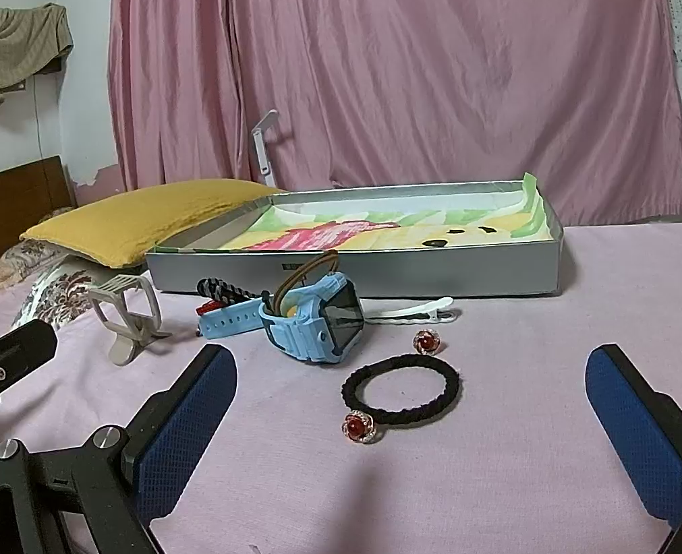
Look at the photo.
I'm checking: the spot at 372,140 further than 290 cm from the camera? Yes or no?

No

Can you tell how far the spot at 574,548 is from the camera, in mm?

97 mm

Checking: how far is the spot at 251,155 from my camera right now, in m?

1.596 m

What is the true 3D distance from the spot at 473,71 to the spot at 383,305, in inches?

47.3 in

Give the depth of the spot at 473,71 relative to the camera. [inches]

46.6 in

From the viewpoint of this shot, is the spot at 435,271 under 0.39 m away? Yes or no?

Yes

